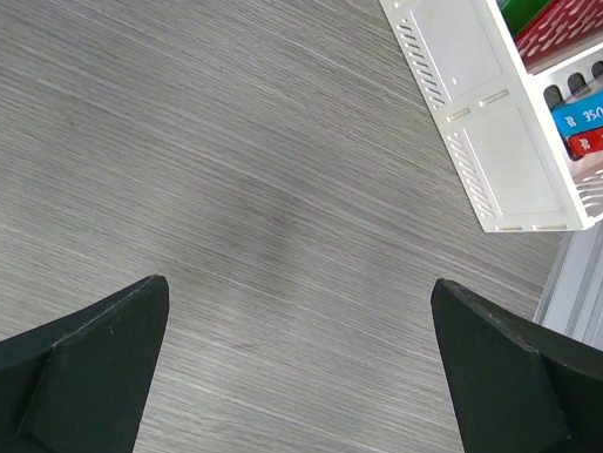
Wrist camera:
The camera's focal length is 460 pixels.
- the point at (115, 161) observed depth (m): 0.27
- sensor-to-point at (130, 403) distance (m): 0.12
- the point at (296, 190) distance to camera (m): 0.29
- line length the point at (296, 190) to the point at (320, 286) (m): 0.06
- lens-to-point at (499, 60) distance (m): 0.24
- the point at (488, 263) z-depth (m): 0.32
